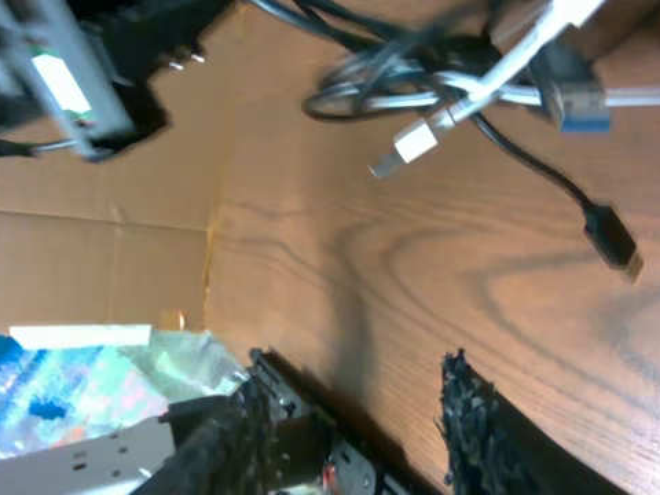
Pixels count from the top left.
measured depth of point <409, 402> (centimetres)	36.7
measured depth of point <153, 40> (centimetres)	15.4
line length point <409, 402> to point <213, 227> (centimetres)	64.5
point <213, 227> range from camera (centimetres)	91.2
point <519, 381> depth (from camera) (centimetres)	28.0
greater camera distance (point <365, 304>, point <29, 340>)	point <29, 340>
